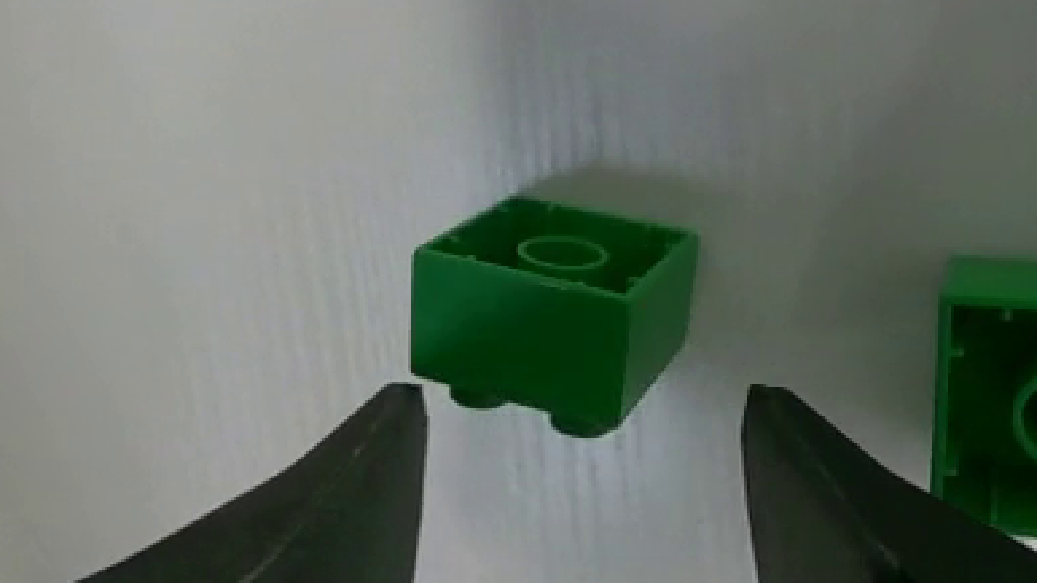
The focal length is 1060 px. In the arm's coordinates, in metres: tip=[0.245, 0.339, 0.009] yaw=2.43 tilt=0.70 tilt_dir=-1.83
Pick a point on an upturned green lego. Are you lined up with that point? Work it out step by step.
Upturned green lego: pixel (552, 304)
Spot straight below the gripper: (582, 411)
Error right in the image ≈ -0.002 m
Error up in the image ≈ 0.017 m
Image right, in the arm's axes = (cos(yaw), sin(yaw)) = (cos(2.43), sin(2.43)) = (-0.757, 0.653)
Image up, in the arm's axes = (-sin(yaw), cos(yaw)) = (-0.653, -0.757)
Move = error right × image right + error up × image up = -0.002 × (-0.757, 0.653) + 0.017 × (-0.653, -0.757) = (-0.010, -0.014) m
Goal = tip + move = (0.245, 0.339) + (-0.010, -0.014) = (0.235, 0.325) m
Length of the move = √((-0.010)² + (-0.014)²) = 0.017 m
Lined up (within 0.02 m)? 0.017 < 0.02, so yes
